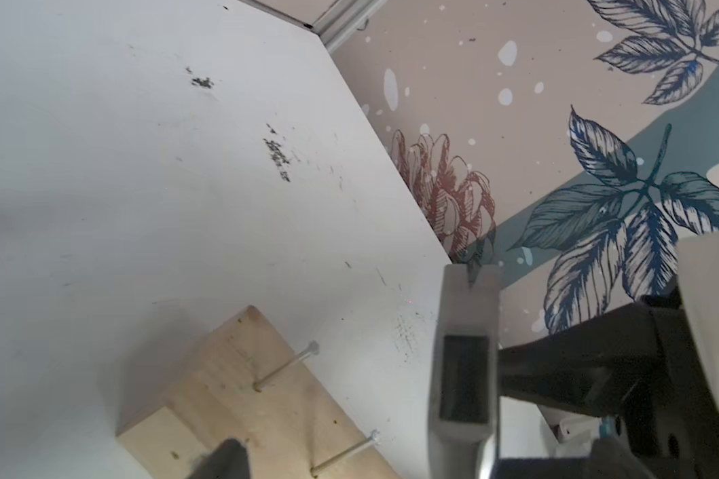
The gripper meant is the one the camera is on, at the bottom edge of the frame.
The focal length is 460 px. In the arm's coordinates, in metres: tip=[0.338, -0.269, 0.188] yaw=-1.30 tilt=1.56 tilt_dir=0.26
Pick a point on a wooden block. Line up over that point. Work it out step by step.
Wooden block: pixel (275, 430)
Where the gripper would land: below the picture
Offset right in the picture ~ 0.049 m
Offset up in the picture ~ 0.097 m
Picture right, in the arm's axes = (cos(yaw), sin(yaw)) = (cos(-1.30), sin(-1.30)) = (0.267, -0.964)
Picture up, in the arm's axes = (-sin(yaw), cos(yaw)) = (0.964, 0.267)
Move = offset right * picture right + offset up * picture up = 0.049 * (0.267, -0.964) + 0.097 * (0.964, 0.267) = (0.107, -0.021) m
New position = tip + move = (0.338, -0.269) + (0.107, -0.021) = (0.445, -0.290) m
Length of the move = sqrt(0.107**2 + (-0.021)**2) = 0.109 m
Lined up before the move (within 0.02 m)? 0.109 >= 0.02, so no
